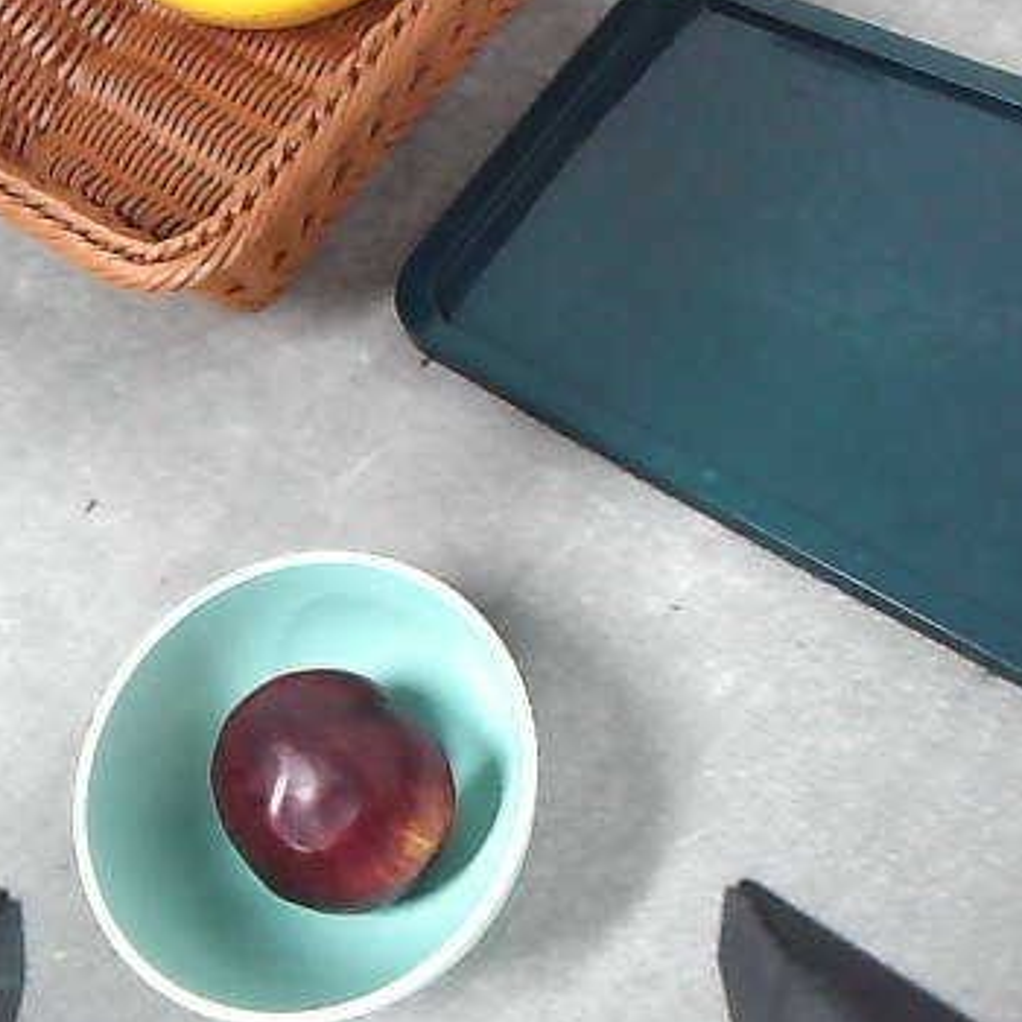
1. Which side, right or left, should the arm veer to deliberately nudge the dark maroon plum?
left
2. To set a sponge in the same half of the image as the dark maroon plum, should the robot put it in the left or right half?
left
